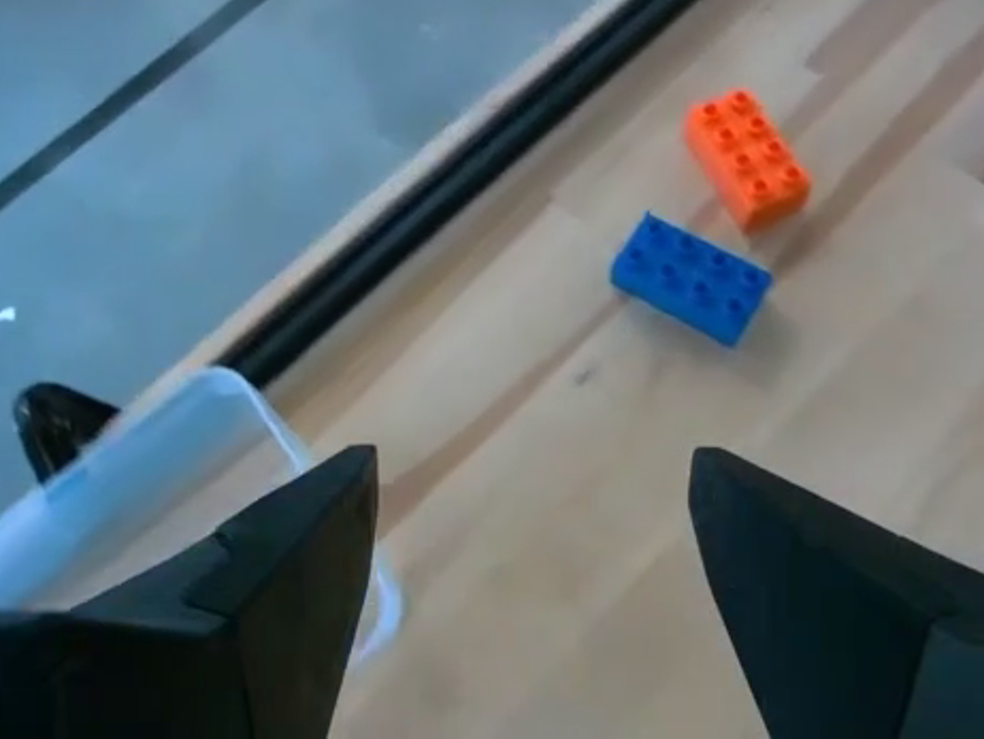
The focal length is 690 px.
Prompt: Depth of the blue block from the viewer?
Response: 30.0 centimetres.

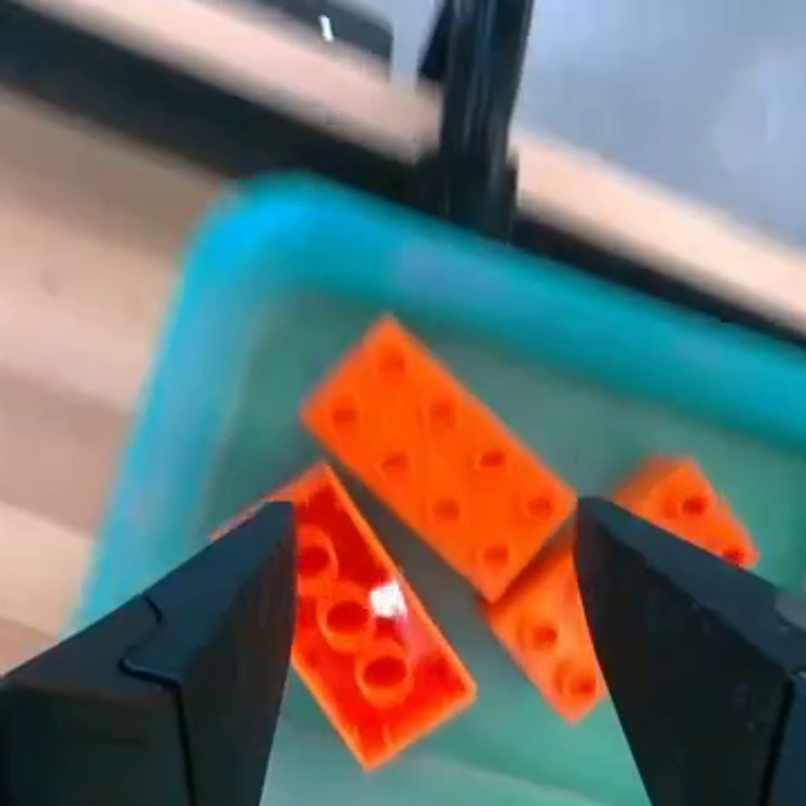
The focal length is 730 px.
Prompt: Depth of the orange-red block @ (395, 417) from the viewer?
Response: 17.0 centimetres.

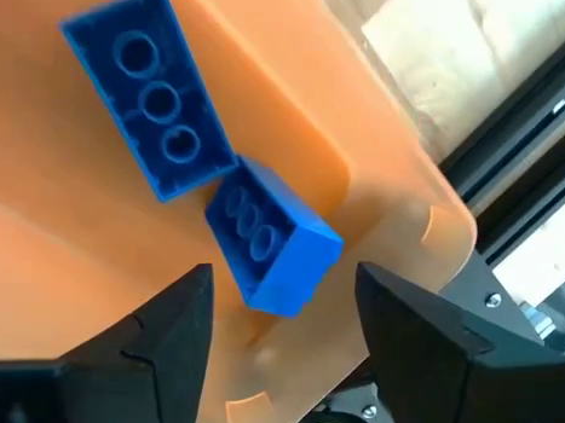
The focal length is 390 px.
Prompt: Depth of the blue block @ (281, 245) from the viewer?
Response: 12.4 centimetres.

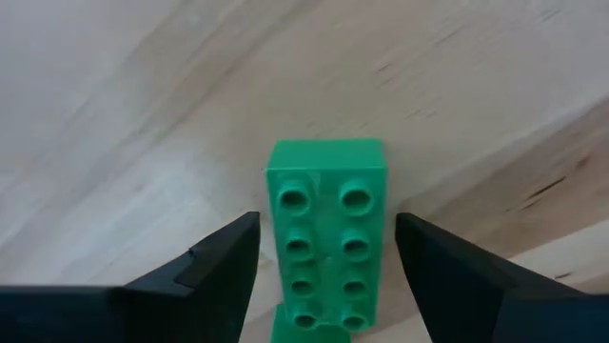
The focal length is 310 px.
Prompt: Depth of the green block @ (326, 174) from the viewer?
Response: 8.1 centimetres.

